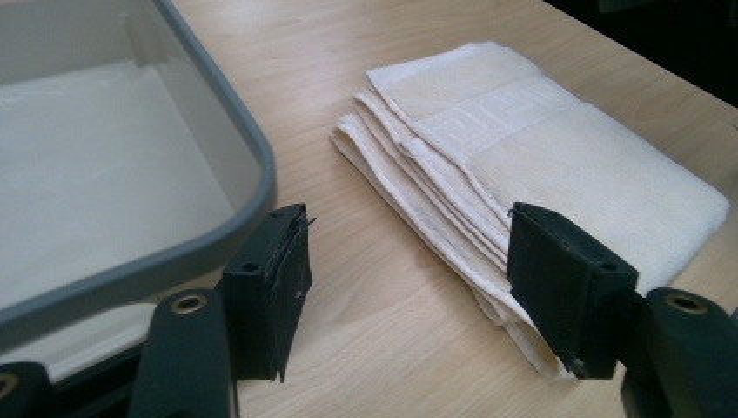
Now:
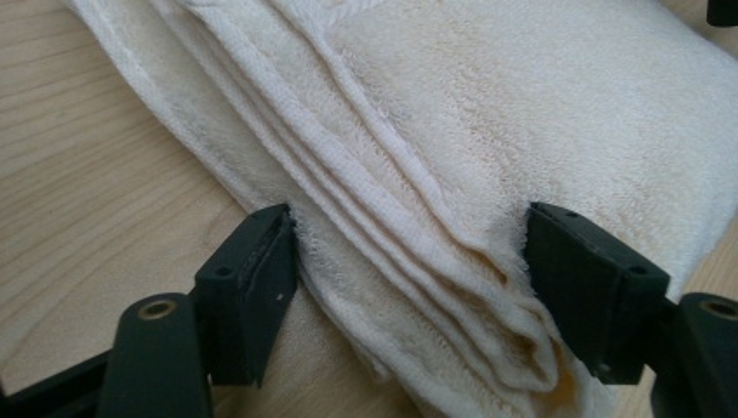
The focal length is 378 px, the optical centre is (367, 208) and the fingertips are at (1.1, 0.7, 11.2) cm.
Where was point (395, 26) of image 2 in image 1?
[496, 158]
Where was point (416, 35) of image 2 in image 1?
[508, 163]
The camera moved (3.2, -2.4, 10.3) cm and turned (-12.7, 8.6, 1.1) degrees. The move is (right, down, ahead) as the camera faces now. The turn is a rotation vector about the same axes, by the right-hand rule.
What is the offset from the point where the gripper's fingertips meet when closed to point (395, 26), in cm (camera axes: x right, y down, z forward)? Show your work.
In image 1: (496, 158)
Lens distortion: small
Without the rotation = (496, 158) rotated by (12.7, -8.6, -1.1) degrees = (439, 70)
Disparity in x = 439 - 395 = 44 px
Pixels from centre = 439 - 367 = 72 px
Depth = (focal length × move right - pixels from centre × move ahead) / disparity = (378 × 3.2 - 72 × 10.3) / 44 = (1209.6 - 741.6) / 44 = 468 / 44 = 10.6 cm
Right of the camera = (x - centre x) × depth / focal length = (395 - 367) × 10.6 / 378 = 0.8 cm
Down from the camera = (y - centre y) × depth / focal length = (26 - 208) × 10.6 / 378 = -5.1 cm
Offset = (right, down, depth) - fingertips = (0.8, -5.1, 10.6) - (1.1, 0.7, 11.2) = (-0.3, -5.8, -0.6) cm
If I closed now, would that point be between the fingertips? no
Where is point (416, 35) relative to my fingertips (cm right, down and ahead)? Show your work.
In image 1: (508, 163)
Lens distortion: small
Without the rotation = (508, 163) rotated by (12.7, -8.6, -1.1) degrees = (450, 76)
Disparity in y = 76 - 35 = 41 px
Pixels from centre = 76 - 208 = -132 px
Depth = (focal length × move down - pixels from centre × move ahead) / disparity = (378 × (-2.4) - (-132) × 10.3) / 41 = (-907.2 - (-1359.6)) / 41 = 452.4 / 41 = 11.0 cm
Right of the camera = (x - centre x) × depth / focal length = (416 - 367) × 11.0 / 378 = 1.4 cm
Down from the camera = (y - centre y) × depth / focal length = (35 - 208) × 11.0 / 378 = -5.0 cm
Offset = (right, down, depth) - fingertips = (1.4, -5.0, 11.0) - (1.1, 0.7, 11.2) = (0.3, -5.7, -0.2) cm
If I closed now, would that point be between the fingertips? no
